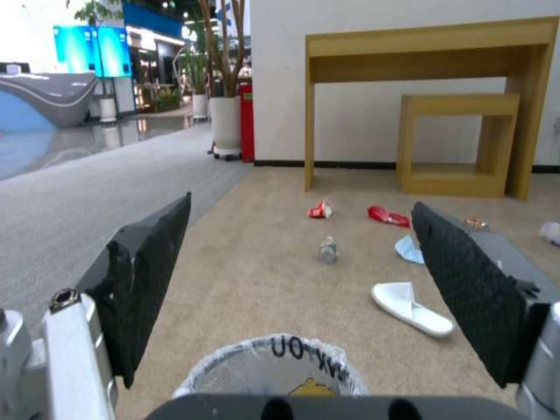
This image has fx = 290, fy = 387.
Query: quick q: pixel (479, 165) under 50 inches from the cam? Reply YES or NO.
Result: NO
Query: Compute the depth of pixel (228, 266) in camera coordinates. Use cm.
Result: approximately 113.2 centimetres
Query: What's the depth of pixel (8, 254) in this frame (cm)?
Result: approximately 126.4 centimetres
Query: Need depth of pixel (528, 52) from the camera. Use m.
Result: approximately 1.623 metres
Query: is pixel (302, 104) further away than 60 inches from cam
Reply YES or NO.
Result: YES
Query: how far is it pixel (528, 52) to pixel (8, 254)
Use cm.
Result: approximately 281.8 centimetres
